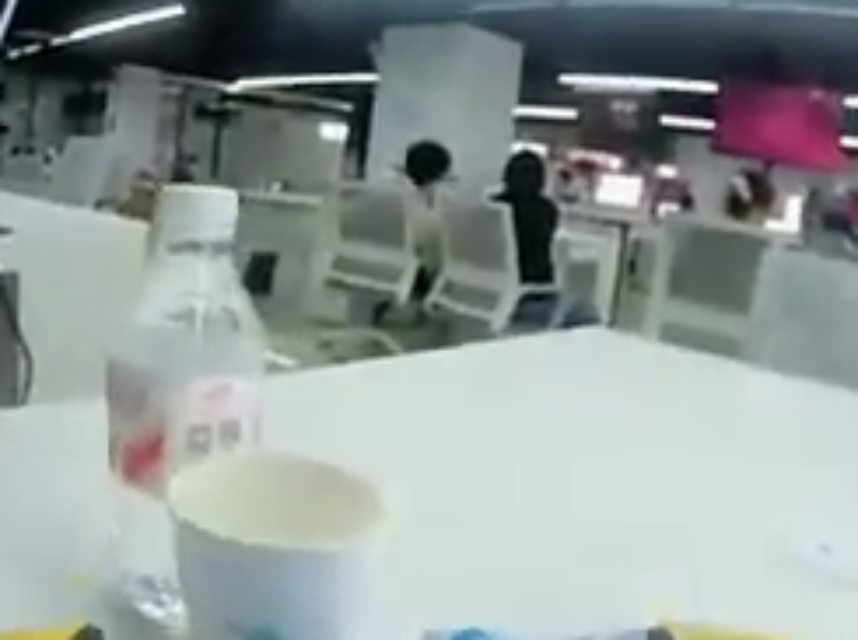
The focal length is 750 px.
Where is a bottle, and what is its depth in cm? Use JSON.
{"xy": [190, 361], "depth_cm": 26.9}
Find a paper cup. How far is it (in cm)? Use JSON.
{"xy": [267, 547], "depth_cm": 20.7}
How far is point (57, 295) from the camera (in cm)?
194.0
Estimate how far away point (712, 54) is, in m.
4.328
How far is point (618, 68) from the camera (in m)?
4.651
